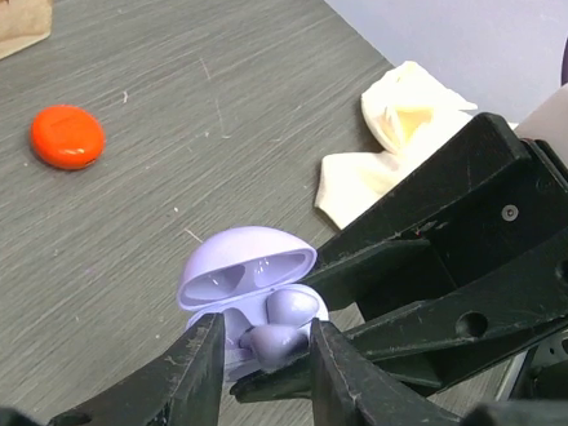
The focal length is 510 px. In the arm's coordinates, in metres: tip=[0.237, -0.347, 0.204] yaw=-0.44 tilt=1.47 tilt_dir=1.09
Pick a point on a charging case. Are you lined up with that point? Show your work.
Charging case: pixel (243, 263)
Going straight down, the gripper lands at: (258, 332)
Offset right in the image ≈ -0.010 m
Offset up in the image ≈ 0.016 m
Image right, in the arm's axes = (cos(yaw), sin(yaw)) = (cos(-0.44), sin(-0.44)) = (0.905, -0.426)
Image up, in the arm's axes = (-sin(yaw), cos(yaw)) = (0.426, 0.905)
Move = offset right × image right + offset up × image up = -0.010 × (0.905, -0.426) + 0.016 × (0.426, 0.905) = (-0.002, 0.019) m
Target = tip + move = (0.237, -0.347) + (-0.002, 0.019) = (0.235, -0.328) m
Length of the move = √((-0.002)² + 0.019²) = 0.019 m
Lined up (within 0.02 m)? 0.019 < 0.02, so yes
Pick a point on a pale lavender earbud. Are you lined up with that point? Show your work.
Pale lavender earbud: pixel (289, 306)
Going straight down, the gripper lands at: (258, 332)
Offset right in the image ≈ 0.007 m
Offset up in the image ≈ 0.008 m
Image right, in the arm's axes = (cos(yaw), sin(yaw)) = (cos(-0.44), sin(-0.44)) = (0.905, -0.426)
Image up, in the arm's axes = (-sin(yaw), cos(yaw)) = (0.426, 0.905)
Move = offset right × image right + offset up × image up = 0.007 × (0.905, -0.426) + 0.008 × (0.426, 0.905) = (0.010, 0.004) m
Target = tip + move = (0.237, -0.347) + (0.010, 0.004) = (0.247, -0.343) m
Length of the move = √(0.010² + 0.004²) = 0.011 m
Lined up (within 0.02 m)? 0.011 < 0.02, so yes
